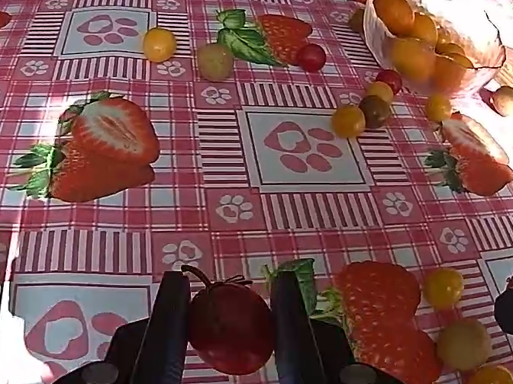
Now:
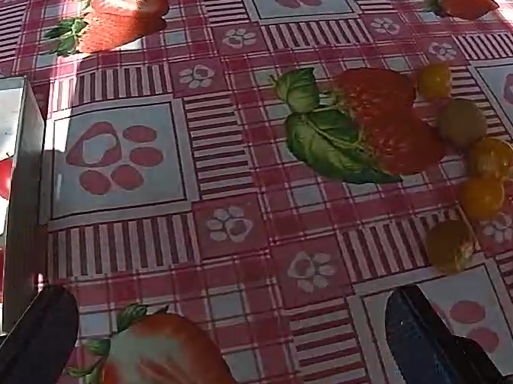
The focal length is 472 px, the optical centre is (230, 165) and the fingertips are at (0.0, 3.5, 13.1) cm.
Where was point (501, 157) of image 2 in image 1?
out of view
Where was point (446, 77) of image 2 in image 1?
[457, 286]
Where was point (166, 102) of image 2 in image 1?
[143, 286]
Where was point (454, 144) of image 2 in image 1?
[452, 366]
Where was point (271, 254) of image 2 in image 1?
out of view
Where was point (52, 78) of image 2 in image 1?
[17, 226]
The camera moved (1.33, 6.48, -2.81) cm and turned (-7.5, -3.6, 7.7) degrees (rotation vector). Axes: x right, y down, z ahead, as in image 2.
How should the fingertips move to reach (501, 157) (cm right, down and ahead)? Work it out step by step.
Same point in image 1: out of view, so can't triangulate
Depth by eye ~ 19.9 cm
Right of the camera ~ 12.9 cm
Down from the camera ~ -0.4 cm
Offset = (right, down, depth) - fingertips = (12.9, -0.4, 19.9) - (0.0, 3.5, 13.1) = (12.9, -3.9, 6.8) cm
Between the fingers? no
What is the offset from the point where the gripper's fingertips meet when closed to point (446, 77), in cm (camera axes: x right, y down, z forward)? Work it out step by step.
Same point in image 1: (457, 286)
Lens distortion: too large to triangulate
Depth by eye ~ 23.6 cm
Right of the camera ~ 11.8 cm
Down from the camera ~ -4.8 cm
Offset = (right, down, depth) - fingertips = (11.8, -4.8, 23.6) - (0.0, 3.5, 13.1) = (11.8, -8.3, 10.5) cm
Between the fingers? no
